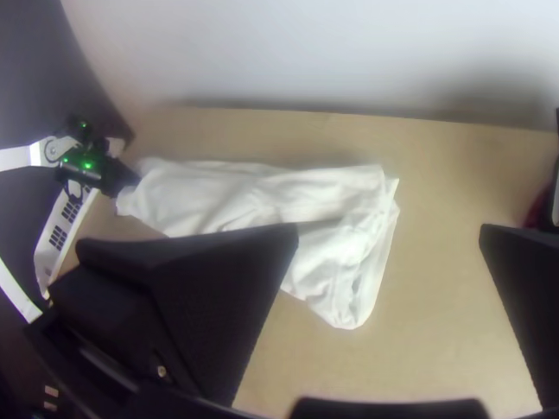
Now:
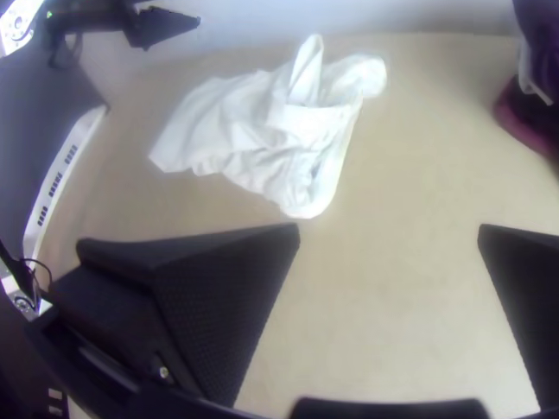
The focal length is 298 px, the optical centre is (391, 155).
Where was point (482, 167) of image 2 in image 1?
hidden
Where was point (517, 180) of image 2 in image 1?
hidden
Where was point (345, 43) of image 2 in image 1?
[378, 125]
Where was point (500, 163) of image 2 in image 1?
hidden
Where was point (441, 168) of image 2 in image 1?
[470, 288]
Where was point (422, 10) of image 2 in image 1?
[456, 85]
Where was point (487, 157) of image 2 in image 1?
hidden
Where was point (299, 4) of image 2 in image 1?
[328, 65]
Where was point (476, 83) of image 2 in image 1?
[508, 192]
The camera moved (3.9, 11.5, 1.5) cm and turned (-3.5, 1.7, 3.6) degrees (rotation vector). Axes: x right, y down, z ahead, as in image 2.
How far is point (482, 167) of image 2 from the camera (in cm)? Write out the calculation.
Same point in image 1: hidden, so can't triangulate
Depth by eye ≈ 29.9 cm
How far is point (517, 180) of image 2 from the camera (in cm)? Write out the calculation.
Same point in image 1: hidden, so can't triangulate
Depth by eye ≈ 28.3 cm
